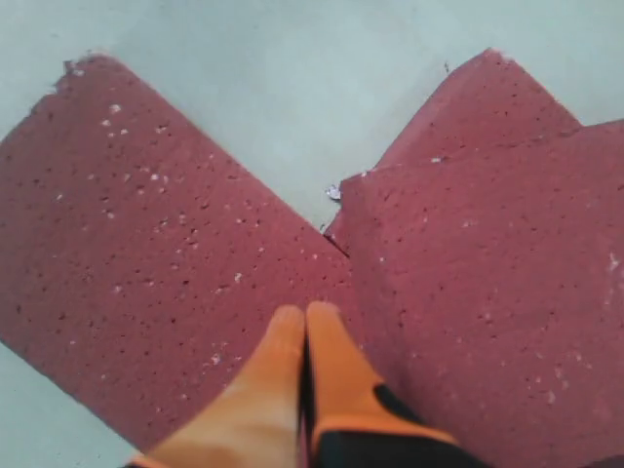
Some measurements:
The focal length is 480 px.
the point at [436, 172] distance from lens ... 17 cm
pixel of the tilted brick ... [488, 292]
